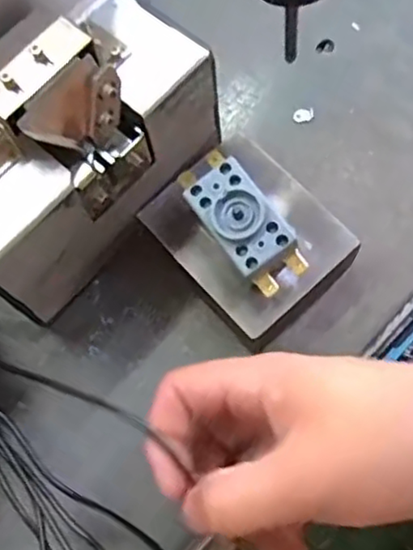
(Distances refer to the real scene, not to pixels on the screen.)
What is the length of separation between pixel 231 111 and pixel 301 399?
18.0 cm

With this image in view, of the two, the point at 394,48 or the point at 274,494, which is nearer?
the point at 274,494

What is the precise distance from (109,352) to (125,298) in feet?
0.089

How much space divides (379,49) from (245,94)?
75mm

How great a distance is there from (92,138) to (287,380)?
117 millimetres

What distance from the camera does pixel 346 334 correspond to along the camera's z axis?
0.971ft

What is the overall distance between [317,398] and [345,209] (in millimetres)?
129

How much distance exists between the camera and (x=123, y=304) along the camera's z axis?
306 millimetres

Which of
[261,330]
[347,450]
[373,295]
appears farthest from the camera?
[373,295]

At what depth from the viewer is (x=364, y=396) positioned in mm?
205

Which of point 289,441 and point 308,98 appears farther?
point 308,98

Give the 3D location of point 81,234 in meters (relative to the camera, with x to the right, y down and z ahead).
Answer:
(-0.053, -0.017, 0.269)

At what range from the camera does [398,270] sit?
0.991 ft

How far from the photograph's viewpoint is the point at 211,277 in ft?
0.922

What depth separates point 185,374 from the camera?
0.242m

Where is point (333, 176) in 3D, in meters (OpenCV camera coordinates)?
(0.063, -0.049, 0.319)

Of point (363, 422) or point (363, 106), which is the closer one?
point (363, 422)

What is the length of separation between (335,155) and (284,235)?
81 millimetres

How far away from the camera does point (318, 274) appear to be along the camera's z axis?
0.279 metres

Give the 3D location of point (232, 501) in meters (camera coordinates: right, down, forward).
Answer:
(0.008, 0.071, 0.201)

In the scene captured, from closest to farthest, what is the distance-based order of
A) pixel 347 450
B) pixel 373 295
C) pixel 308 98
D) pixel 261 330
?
1. pixel 347 450
2. pixel 261 330
3. pixel 373 295
4. pixel 308 98

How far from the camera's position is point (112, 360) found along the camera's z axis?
0.979 feet

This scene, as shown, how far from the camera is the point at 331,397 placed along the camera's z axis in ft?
0.682
